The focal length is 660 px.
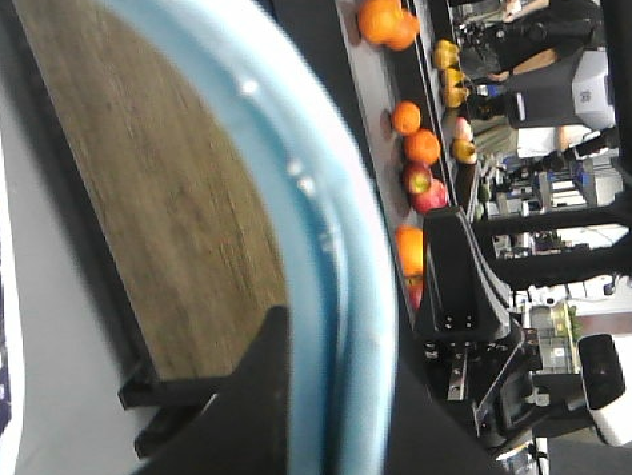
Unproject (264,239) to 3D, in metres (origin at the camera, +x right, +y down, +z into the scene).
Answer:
(-0.097, 0.003, 1.244)

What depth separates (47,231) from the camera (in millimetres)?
1384

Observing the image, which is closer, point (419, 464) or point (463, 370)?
point (419, 464)

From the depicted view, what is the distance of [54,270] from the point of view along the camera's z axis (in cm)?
138.9

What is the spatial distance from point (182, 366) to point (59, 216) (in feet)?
1.361

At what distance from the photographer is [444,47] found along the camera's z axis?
2.205m

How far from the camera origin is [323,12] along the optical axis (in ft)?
3.180

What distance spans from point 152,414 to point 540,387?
132.5cm

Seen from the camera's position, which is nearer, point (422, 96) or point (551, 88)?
point (422, 96)

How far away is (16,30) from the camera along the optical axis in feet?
3.933

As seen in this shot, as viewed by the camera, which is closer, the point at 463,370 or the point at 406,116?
the point at 463,370

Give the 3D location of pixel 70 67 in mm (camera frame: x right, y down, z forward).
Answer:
(-454, -314, 1202)

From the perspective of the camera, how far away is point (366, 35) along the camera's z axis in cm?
133.6

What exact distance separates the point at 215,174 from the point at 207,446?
1.162 meters

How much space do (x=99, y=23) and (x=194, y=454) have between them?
120.5 centimetres

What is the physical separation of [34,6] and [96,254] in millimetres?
501

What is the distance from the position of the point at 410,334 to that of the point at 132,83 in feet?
2.931

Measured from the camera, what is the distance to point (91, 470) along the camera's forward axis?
1432mm

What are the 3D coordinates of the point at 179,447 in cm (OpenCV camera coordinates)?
(-1.5, 2.3, 7.5)

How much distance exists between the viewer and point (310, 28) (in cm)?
98.4

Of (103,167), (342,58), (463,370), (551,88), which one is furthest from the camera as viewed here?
(551,88)

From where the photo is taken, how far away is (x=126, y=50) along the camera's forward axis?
3.792 ft

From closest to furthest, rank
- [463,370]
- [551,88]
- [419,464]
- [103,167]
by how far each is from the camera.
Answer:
[419,464], [463,370], [103,167], [551,88]
